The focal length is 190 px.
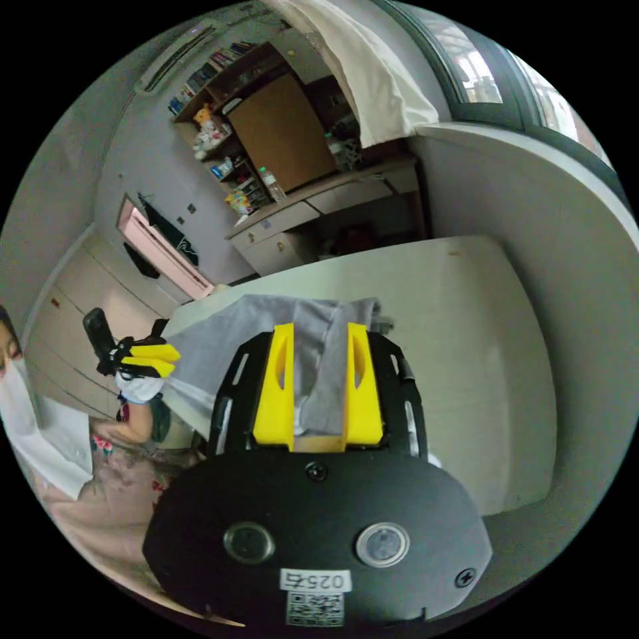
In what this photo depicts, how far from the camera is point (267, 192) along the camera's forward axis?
121.7cm

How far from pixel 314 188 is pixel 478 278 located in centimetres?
105.0

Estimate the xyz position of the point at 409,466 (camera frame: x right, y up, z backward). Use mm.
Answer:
(27, -42, -44)

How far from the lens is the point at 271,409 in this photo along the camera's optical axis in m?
0.067

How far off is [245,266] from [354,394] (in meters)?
2.527

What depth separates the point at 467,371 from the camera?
0.594 feet

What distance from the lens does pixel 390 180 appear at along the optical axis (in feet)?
2.479

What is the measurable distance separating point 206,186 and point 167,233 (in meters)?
0.955

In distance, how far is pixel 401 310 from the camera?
27.1 centimetres

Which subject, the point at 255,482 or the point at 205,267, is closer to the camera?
the point at 255,482

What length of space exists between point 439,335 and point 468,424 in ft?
0.389

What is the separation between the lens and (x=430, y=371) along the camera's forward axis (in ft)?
0.670

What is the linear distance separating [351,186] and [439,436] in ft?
3.633

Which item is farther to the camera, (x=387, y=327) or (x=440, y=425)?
(x=387, y=327)

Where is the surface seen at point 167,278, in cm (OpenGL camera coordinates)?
(-278.6, 87.6, -264.6)

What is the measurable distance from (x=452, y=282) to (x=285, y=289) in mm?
352

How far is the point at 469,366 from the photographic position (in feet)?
0.599

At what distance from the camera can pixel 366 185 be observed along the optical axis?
81.3cm

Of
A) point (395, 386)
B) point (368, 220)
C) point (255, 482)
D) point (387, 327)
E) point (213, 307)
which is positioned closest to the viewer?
point (255, 482)

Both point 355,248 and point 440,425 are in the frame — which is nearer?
point 440,425

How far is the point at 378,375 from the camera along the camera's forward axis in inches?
3.19

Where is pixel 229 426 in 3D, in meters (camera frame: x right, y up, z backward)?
(-0.035, -0.037, -0.060)

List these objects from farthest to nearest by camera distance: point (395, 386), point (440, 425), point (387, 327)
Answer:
point (387, 327) > point (440, 425) > point (395, 386)
